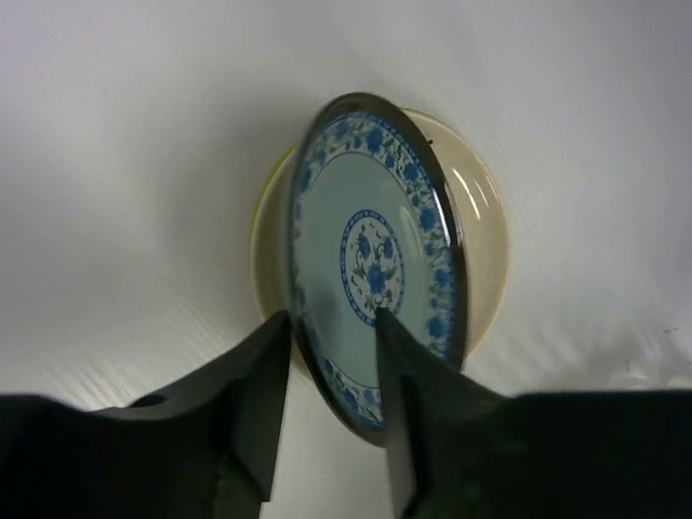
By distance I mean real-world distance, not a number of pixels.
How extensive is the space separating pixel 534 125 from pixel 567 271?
0.365 ft

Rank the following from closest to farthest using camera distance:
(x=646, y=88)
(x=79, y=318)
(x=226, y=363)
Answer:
(x=226, y=363), (x=79, y=318), (x=646, y=88)

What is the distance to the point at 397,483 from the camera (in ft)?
0.304

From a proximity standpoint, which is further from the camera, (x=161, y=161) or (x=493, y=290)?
(x=493, y=290)

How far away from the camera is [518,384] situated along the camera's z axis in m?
0.316

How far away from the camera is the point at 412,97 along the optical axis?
0.848 ft

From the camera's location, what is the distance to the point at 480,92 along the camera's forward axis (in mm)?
276

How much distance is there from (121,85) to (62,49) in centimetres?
2.7

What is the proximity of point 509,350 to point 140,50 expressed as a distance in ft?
0.962

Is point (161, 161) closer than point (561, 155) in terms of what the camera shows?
Yes

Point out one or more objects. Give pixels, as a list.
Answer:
- tilted teal plate (373, 260)

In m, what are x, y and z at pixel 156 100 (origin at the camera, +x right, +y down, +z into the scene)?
(-0.094, -0.080, 0.208)

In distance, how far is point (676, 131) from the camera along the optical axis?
35.1 cm

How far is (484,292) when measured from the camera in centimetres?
28.3

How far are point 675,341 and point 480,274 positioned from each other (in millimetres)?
239

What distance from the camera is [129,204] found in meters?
0.209

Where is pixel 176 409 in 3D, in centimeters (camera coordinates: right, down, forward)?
(-2.7, 2.3, 6.8)

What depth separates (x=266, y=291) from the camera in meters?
0.224
